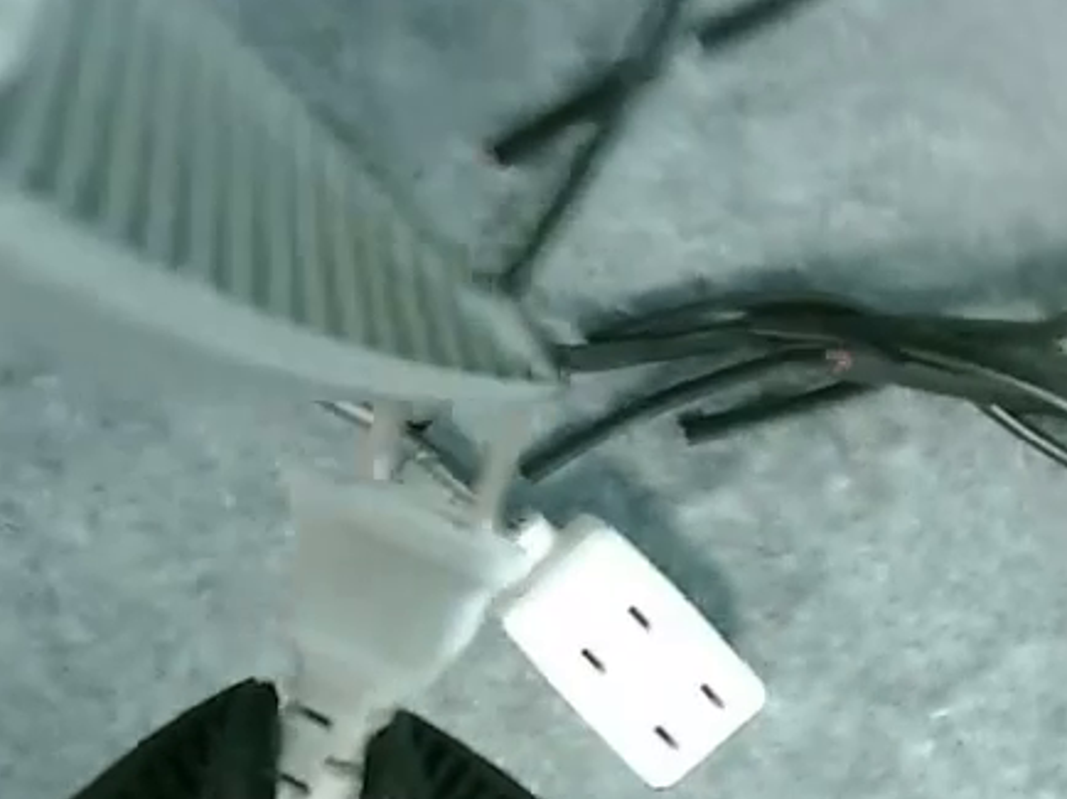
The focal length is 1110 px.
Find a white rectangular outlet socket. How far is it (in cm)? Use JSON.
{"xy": [630, 655], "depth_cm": 20.8}
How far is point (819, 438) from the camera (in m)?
0.226
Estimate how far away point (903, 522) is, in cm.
23.2
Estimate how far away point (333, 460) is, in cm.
21.2
